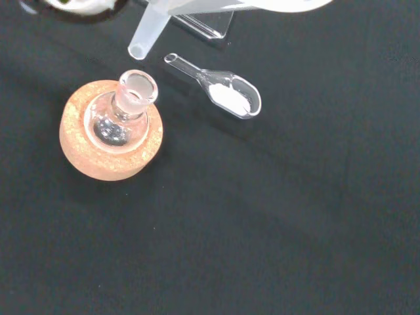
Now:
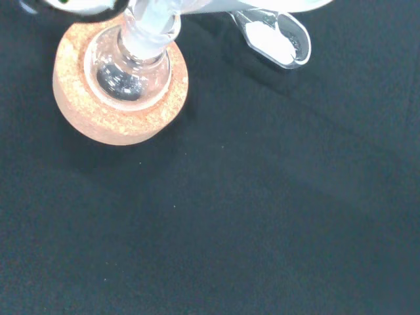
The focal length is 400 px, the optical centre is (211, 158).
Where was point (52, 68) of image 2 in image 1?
[59, 124]
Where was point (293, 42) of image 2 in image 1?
[247, 98]
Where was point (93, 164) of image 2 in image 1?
[90, 196]
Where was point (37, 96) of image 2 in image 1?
[47, 146]
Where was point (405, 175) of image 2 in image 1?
[348, 202]
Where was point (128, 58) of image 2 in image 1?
[118, 114]
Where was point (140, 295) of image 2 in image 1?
[127, 299]
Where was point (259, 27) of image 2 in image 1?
[219, 87]
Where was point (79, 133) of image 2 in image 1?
[79, 172]
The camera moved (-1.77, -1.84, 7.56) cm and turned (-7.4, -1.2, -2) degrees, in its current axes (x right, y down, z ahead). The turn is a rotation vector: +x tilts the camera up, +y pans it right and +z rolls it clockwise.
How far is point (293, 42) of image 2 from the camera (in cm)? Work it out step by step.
Same point in image 1: (247, 98)
Lens distortion: small
With the camera's turn undone = (247, 98) rotated by (7.4, 1.2, 2) degrees = (260, 45)
Shift in x = 260 - 293 = -33 px
Pixels from centre = 260 - 211 = 49 px
Depth = (focal length × move right - pixels from centre × move ahead) / shift = (400 × (-1.77) - 49 × 7.56) / (-33) = (-708 - 370.44) / (-33) = -1078.44 / (-33) = 32.7 cm
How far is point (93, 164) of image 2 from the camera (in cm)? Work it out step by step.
Same point in image 1: (90, 196)
Lens distortion: small
With the camera's turn undone = (90, 196) rotated by (7.4, 1.2, 2) degrees = (99, 140)
Shift in y = 140 - 164 = -24 px
Pixels from centre = 140 - 158 = -18 px
Depth = (focal length × move down - pixels from centre × move ahead) / shift = (400 × (-1.84) - (-18) × 7.56) / (-24) = (-736 - (-136.08)) / (-24) = -599.92 / (-24) = 25.0 cm
